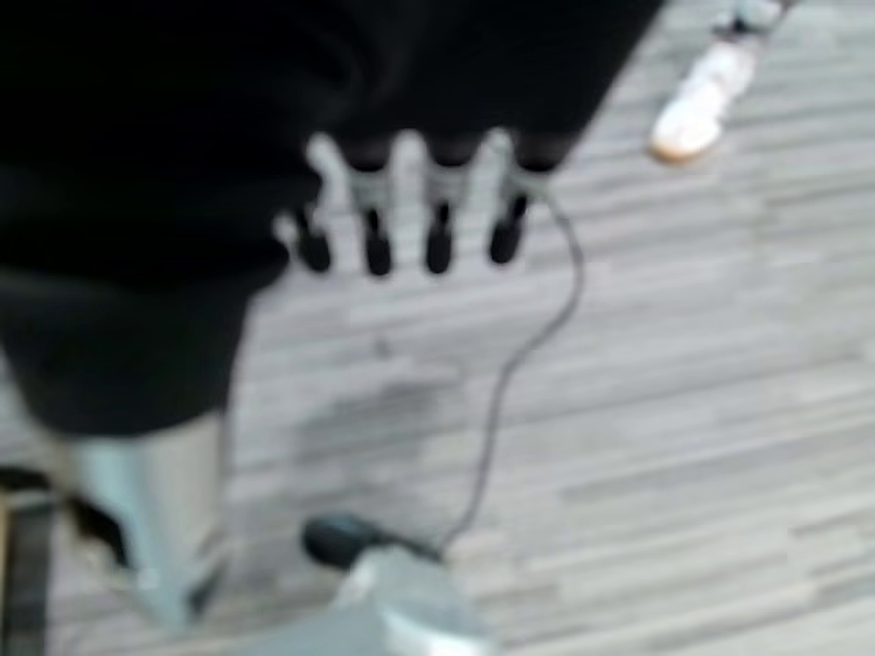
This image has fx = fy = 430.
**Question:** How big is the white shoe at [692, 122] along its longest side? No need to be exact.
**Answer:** 27cm

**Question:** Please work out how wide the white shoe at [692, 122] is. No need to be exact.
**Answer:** 10cm

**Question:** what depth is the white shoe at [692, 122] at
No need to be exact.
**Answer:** 77cm

